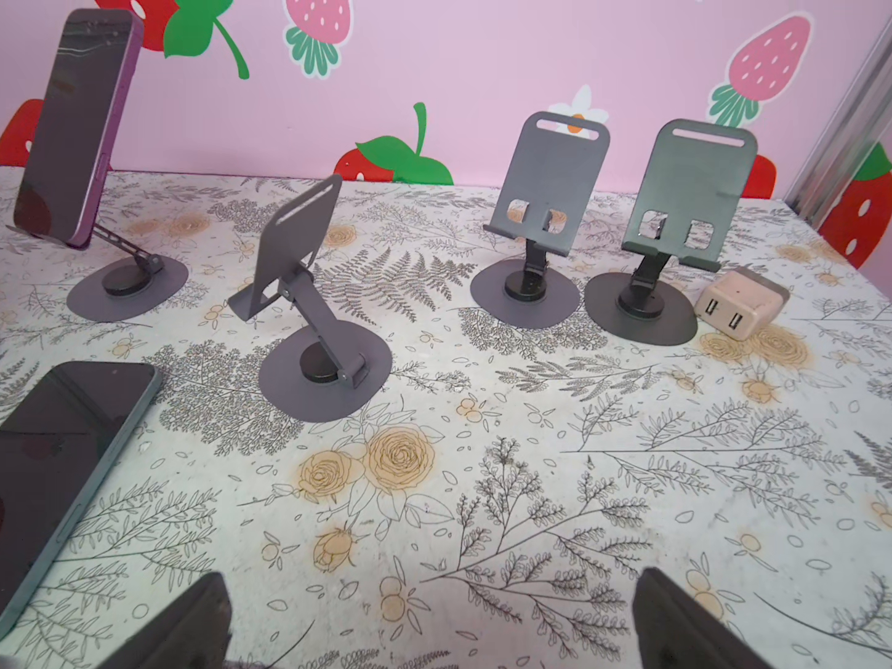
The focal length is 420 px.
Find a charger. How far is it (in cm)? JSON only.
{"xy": [739, 309], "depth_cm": 28.9}
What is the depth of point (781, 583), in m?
0.190
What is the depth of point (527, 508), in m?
0.213
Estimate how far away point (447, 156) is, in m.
0.491
